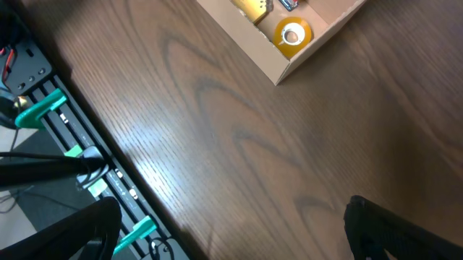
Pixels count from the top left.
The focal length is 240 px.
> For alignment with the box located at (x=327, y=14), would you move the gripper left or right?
Right.
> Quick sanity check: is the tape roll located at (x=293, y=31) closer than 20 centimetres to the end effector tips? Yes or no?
no
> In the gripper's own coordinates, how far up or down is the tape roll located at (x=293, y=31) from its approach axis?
Shift 2.3 inches up.
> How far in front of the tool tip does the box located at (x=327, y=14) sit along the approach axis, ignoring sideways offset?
The box located at (x=327, y=14) is 13.4 inches ahead.
